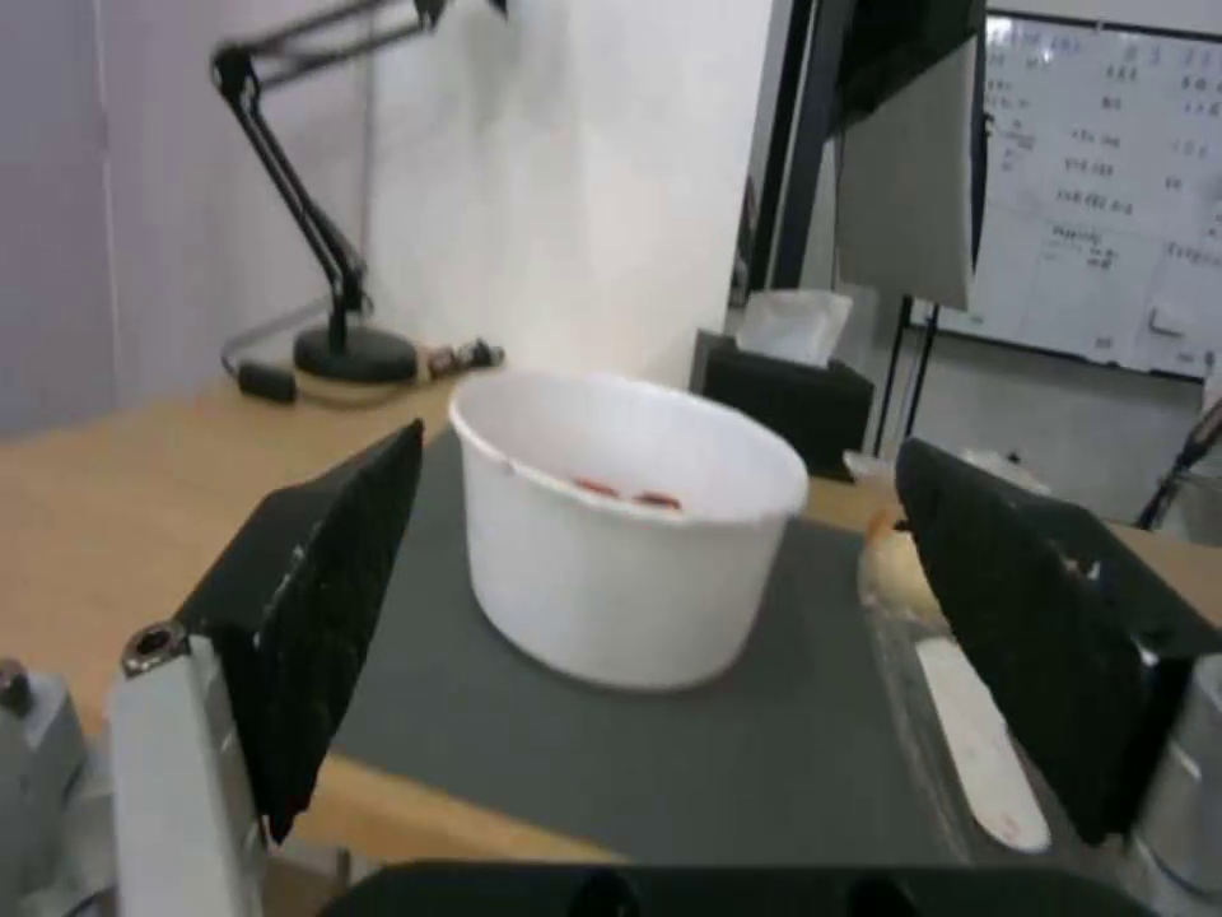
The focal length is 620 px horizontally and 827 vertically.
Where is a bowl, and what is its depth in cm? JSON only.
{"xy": [621, 590], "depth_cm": 32.3}
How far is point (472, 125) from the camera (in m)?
0.888
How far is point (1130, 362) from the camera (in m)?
2.784
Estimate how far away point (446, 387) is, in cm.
79.0
